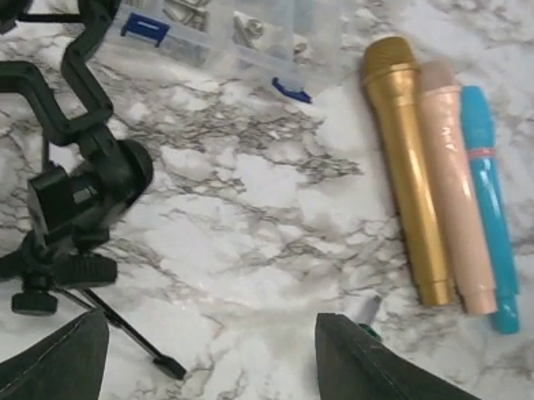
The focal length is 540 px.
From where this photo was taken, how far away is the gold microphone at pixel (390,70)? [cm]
44.5 centimetres
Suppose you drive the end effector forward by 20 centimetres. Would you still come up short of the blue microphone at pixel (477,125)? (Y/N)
Y
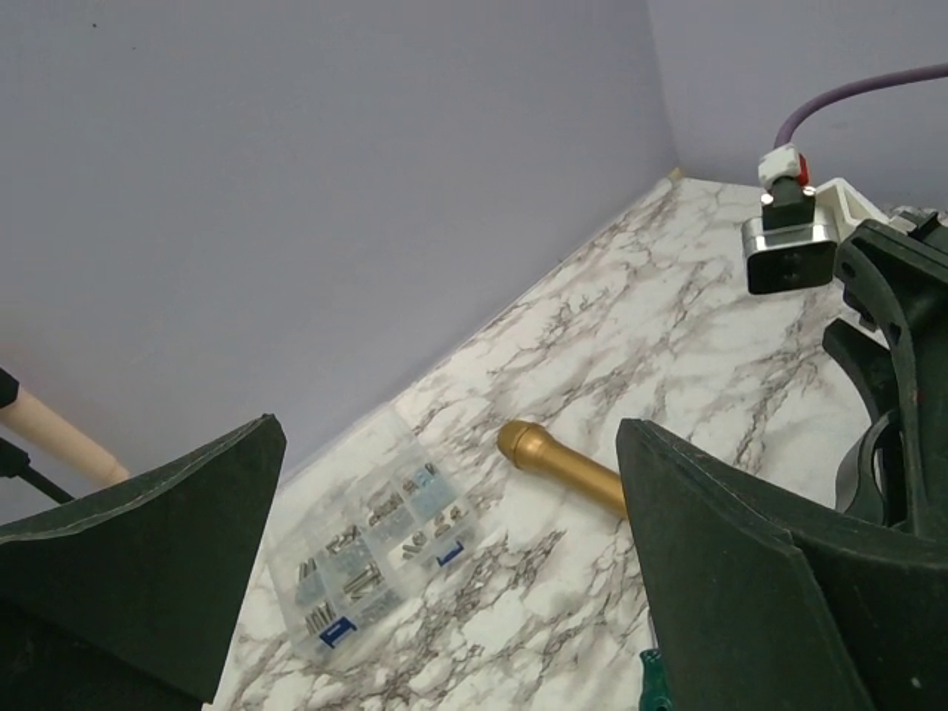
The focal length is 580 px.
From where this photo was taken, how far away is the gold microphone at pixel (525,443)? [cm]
57.1 centimetres
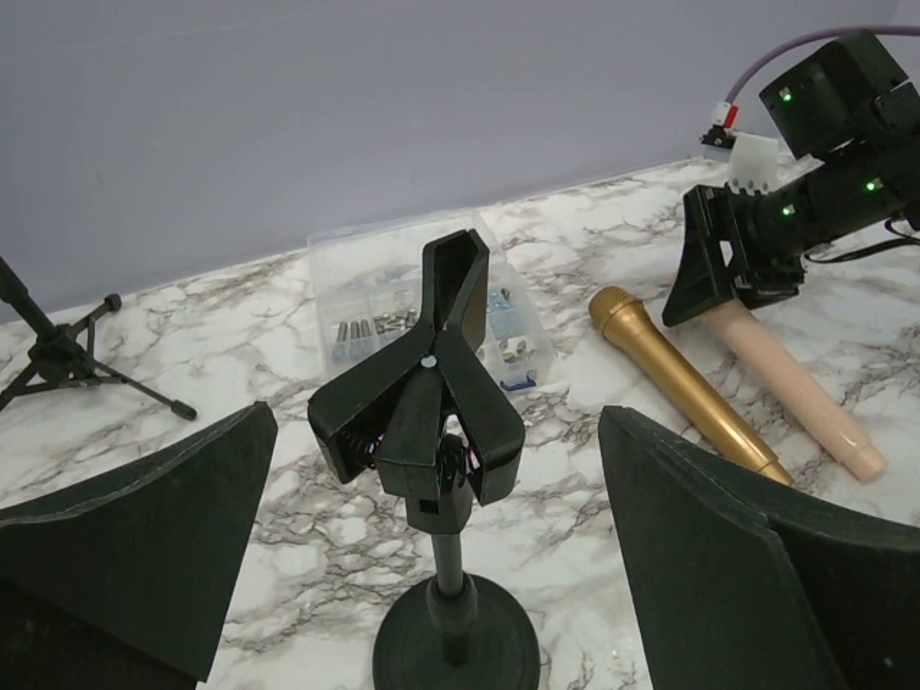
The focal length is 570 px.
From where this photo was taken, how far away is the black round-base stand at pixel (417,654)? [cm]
36.0 centimetres
